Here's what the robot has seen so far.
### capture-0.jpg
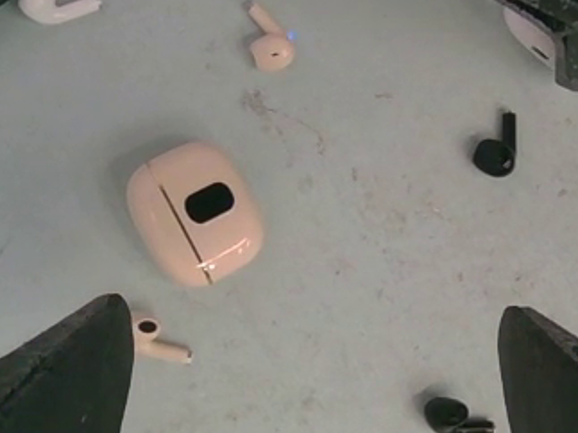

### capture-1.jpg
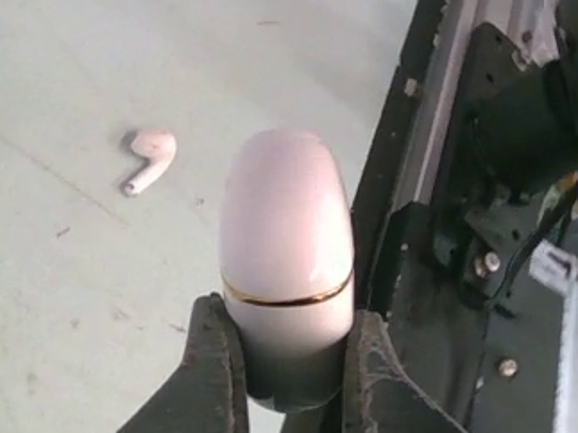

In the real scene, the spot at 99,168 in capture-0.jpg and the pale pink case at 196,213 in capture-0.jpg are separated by 5.1 cm, point to point.
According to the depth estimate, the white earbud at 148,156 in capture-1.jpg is 32.5 cm from the camera.
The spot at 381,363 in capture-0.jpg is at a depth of 31.7 cm.
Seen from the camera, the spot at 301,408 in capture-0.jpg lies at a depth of 31.1 cm.
